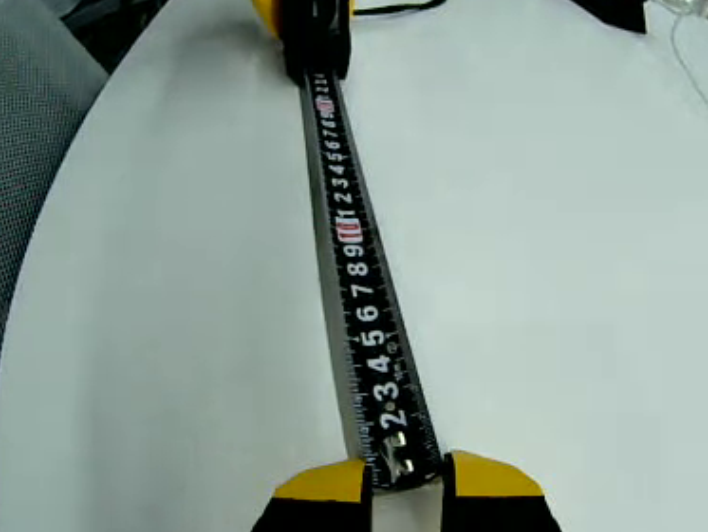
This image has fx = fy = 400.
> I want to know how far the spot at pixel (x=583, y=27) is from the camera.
32.5 centimeters
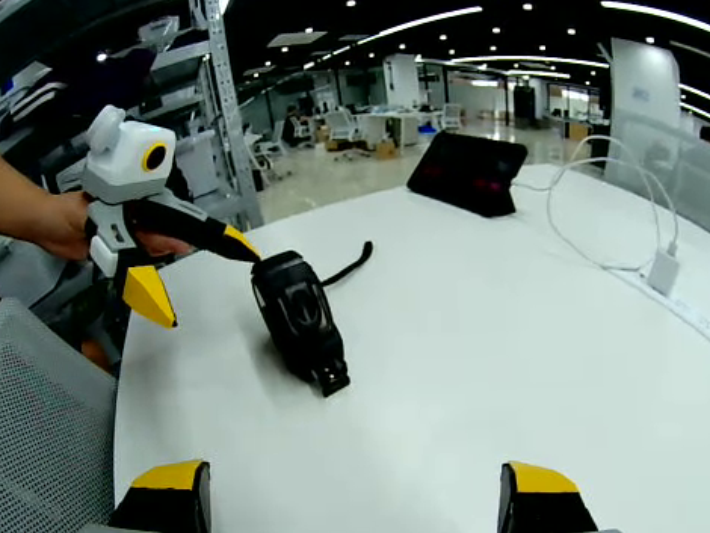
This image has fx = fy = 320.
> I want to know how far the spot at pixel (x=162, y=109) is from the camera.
172.6 centimeters
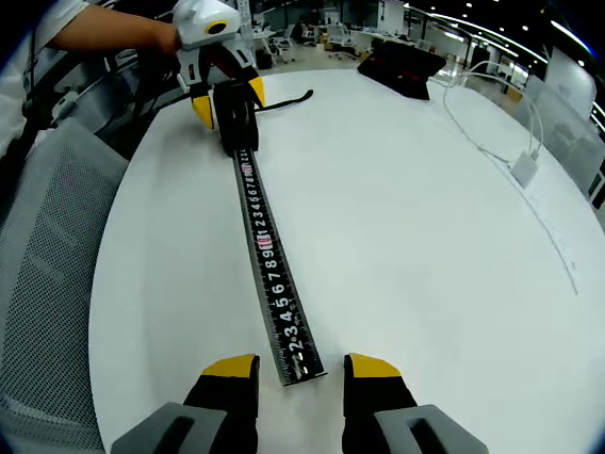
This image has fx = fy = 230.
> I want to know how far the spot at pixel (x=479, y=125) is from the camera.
33.8 centimeters
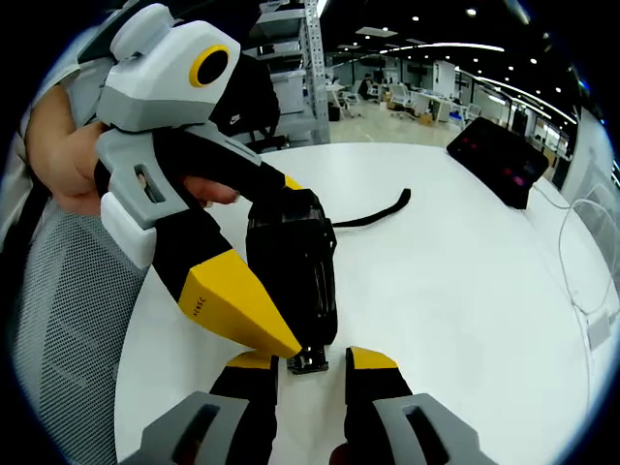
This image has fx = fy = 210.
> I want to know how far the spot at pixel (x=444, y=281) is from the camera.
16.0 centimeters
